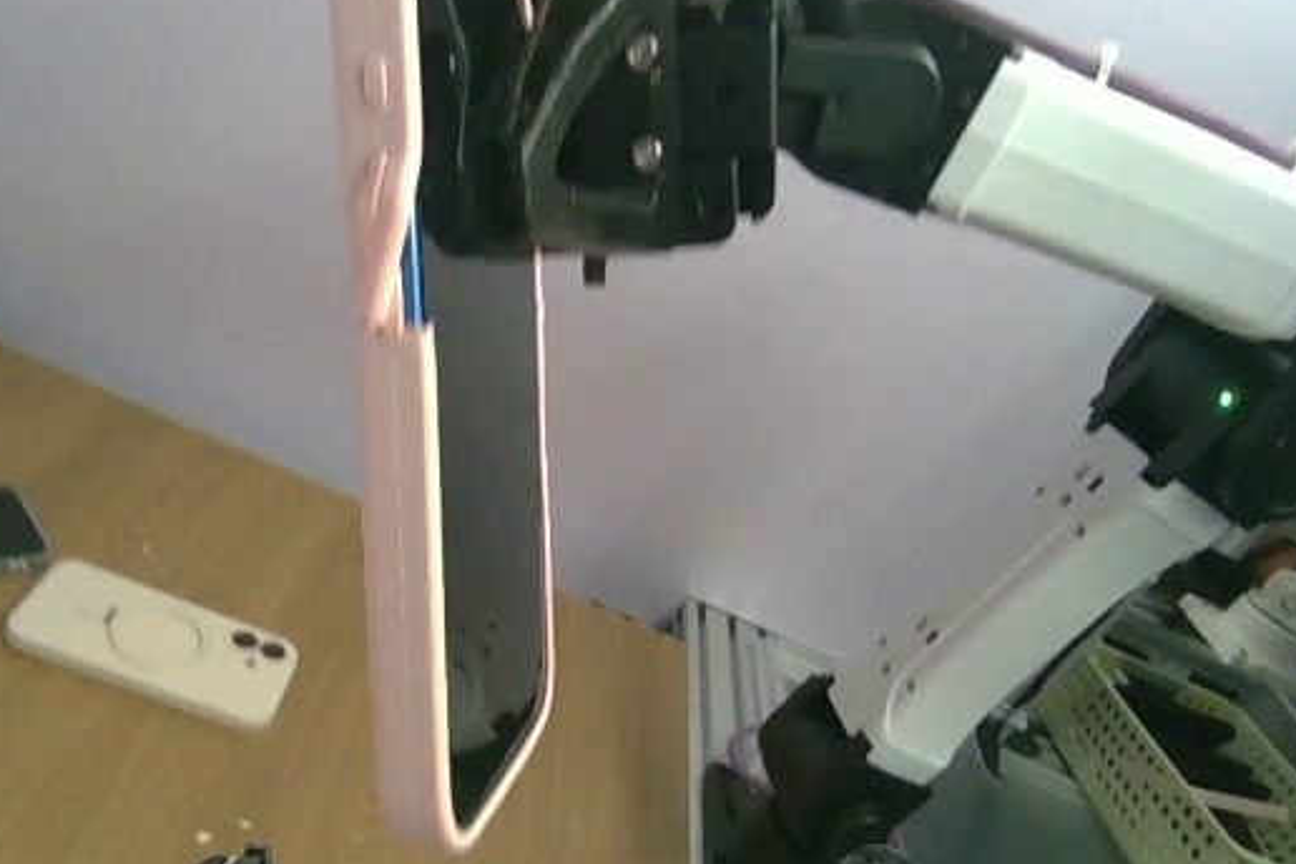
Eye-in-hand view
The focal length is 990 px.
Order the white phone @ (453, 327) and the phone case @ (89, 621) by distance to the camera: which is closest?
The white phone.
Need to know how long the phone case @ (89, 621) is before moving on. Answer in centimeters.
About 15.2 centimeters.
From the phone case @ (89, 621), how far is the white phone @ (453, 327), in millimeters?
About 460 millimeters.
